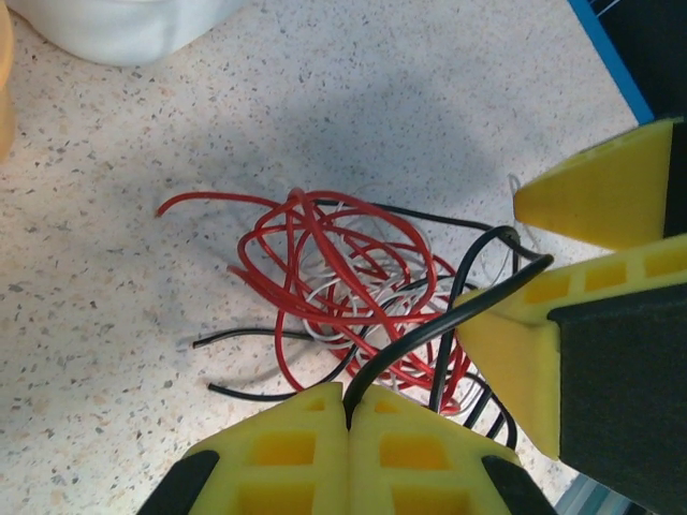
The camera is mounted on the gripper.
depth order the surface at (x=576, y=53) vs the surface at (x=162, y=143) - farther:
the surface at (x=576, y=53)
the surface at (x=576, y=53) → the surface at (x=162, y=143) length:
44.8 cm
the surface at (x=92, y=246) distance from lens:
19.0 cm
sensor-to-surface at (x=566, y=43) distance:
44.4 cm
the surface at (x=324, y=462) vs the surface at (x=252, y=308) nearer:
the surface at (x=324, y=462)
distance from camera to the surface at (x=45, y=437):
16.3 cm
